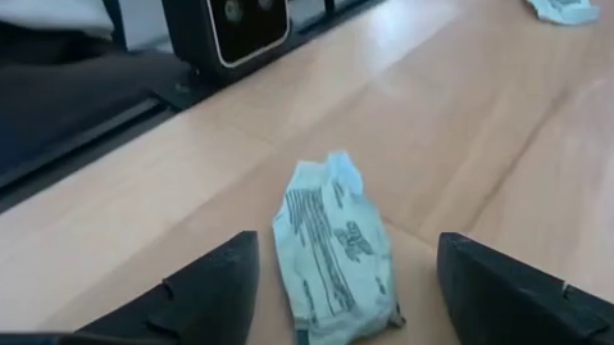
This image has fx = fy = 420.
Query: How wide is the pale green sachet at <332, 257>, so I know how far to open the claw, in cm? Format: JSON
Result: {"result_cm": 2.9}
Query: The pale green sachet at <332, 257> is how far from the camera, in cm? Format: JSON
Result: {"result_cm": 10.7}
